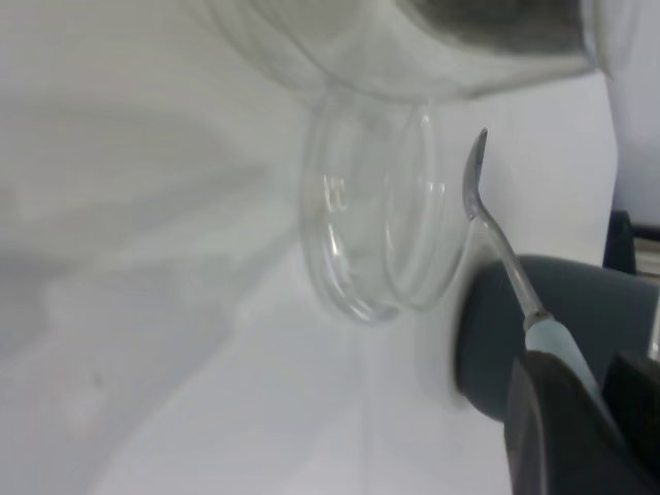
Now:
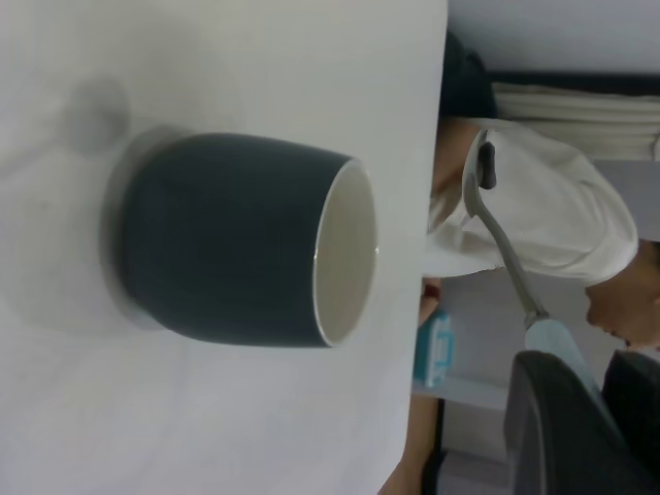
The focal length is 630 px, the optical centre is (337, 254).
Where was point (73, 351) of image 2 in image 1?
[424, 413]
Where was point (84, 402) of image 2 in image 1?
[420, 459]
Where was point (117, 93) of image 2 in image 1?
[471, 217]
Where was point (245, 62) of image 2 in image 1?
[522, 201]
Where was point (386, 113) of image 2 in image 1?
[579, 254]
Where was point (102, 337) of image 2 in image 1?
[436, 407]
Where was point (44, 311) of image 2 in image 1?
[420, 376]
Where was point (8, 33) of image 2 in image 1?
[443, 170]
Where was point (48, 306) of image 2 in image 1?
[422, 373]
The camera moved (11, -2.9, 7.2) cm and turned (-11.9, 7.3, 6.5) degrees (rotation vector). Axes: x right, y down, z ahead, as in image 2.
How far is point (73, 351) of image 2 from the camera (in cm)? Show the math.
Same point in image 1: (424, 413)
Lens distortion: small
Corrected for the turn = (424, 413) rotated by (11.9, -7.3, -6.5) degrees = (351, 272)
Shift in x = 351 − 73 = 278 px
Pixels from centre = 351 − 337 = 14 px
Depth = (focal length × move right − pixels from centre × move ahead) / shift = (630 × 11 − 14 × 7.2) / 278 = (6930 − 100.8) / 278 = 6829.2 / 278 = 24.6 cm
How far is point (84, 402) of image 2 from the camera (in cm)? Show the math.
Same point in image 1: (420, 459)
Lens distortion: small
Corrected for the turn = (420, 459) rotated by (11.9, -7.3, -6.5) degrees = (352, 315)
Shift in x = 352 − 84 = 268 px
Pixels from centre = 352 − 337 = 15 px
Depth = (focal length × move right − pixels from centre × move ahead) / shift = (630 × 11 − 15 × 7.2) / 268 = (6930 − 108) / 268 = 6822 / 268 = 25.5 cm
